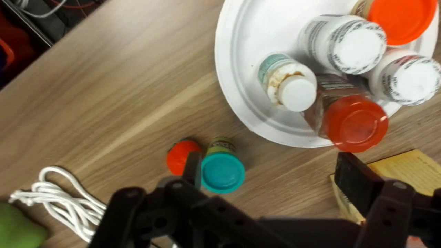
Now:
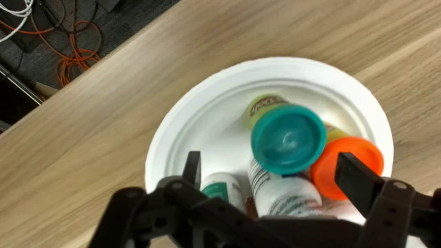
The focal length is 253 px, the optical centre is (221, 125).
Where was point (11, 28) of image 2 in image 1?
[56, 2]
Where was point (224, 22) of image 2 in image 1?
out of view
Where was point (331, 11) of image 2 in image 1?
out of view
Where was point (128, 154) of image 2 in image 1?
[198, 30]
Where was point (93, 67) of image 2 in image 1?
out of view
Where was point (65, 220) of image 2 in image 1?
[140, 96]
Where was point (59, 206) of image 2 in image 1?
[136, 81]
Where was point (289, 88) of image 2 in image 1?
out of view
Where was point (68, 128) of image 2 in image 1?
out of view
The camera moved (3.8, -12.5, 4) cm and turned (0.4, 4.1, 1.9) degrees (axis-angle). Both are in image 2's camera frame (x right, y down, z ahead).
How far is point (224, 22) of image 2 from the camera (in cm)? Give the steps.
Same point in image 1: out of view, so can't triangulate
Estimated depth ≈ 18.9 cm
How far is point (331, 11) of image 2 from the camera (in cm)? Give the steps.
Same point in image 1: out of view, so can't triangulate
Estimated depth ≈ 19.0 cm
